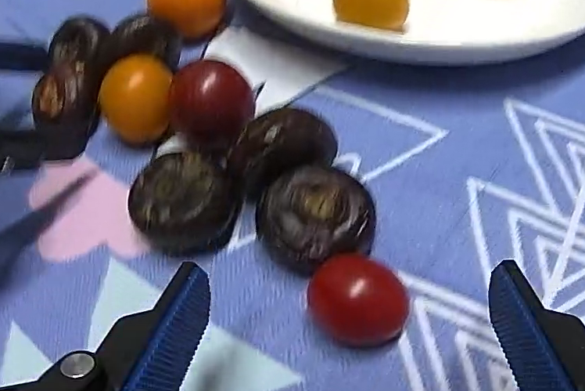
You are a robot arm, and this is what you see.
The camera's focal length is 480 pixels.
Operator: Could you tell me whether the small red tomato would fit into a gap 20 mm wide?
Robot: no
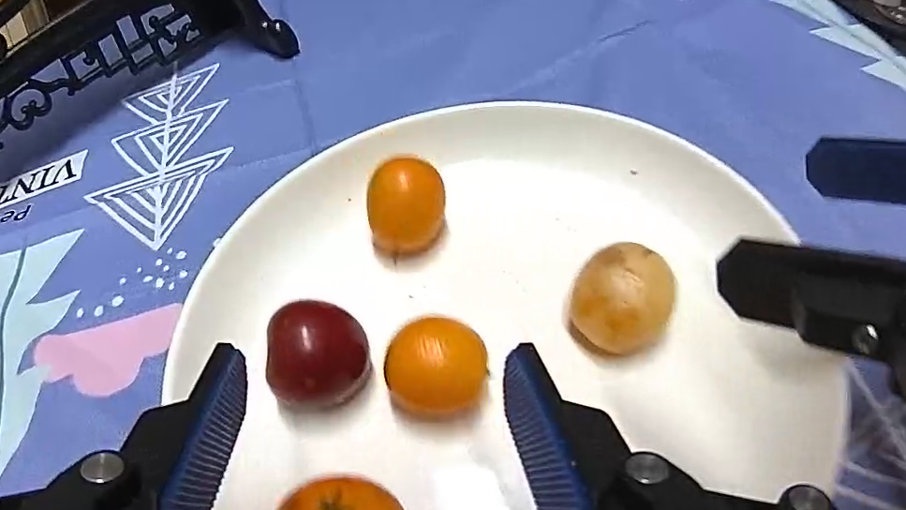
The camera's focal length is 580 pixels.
Operator: Could you tell me whether the red plum would fit into a gap 60 mm wide?
Robot: yes
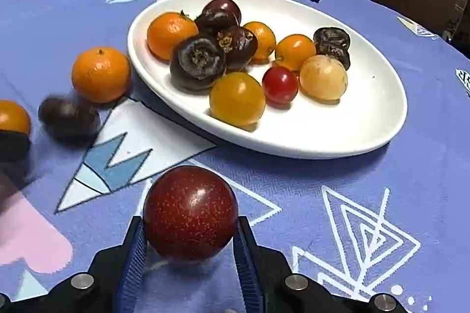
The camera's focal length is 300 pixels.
Operator: Could you tell me whether the dark red plum would fit into a gap 20 mm wide?
Robot: no
